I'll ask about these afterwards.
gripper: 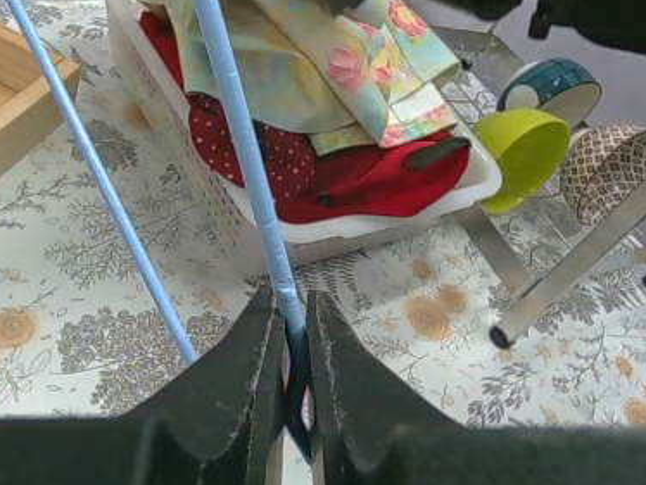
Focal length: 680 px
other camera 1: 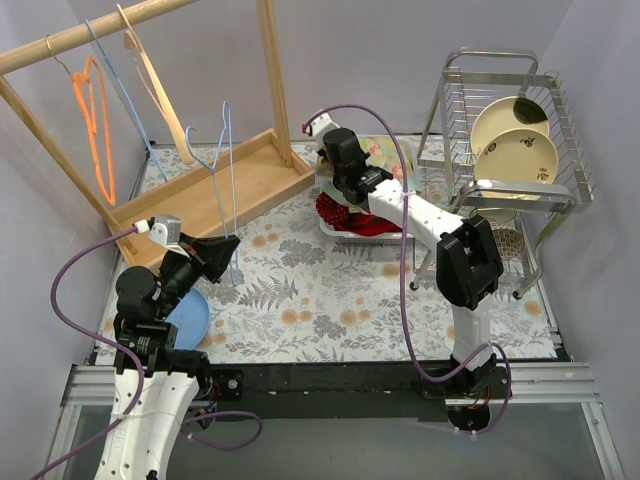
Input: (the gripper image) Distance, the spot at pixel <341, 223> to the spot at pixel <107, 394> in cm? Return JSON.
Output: {"answer_cm": 19.0}
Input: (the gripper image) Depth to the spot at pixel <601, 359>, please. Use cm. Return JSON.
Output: {"answer_cm": 65.2}
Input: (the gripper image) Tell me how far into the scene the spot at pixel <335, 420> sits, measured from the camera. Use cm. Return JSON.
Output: {"answer_cm": 8.0}
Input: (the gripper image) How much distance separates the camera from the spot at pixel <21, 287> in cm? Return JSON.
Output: {"answer_cm": 45.6}
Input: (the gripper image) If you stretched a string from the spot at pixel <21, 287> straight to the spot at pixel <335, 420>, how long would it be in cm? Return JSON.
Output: {"answer_cm": 43.0}
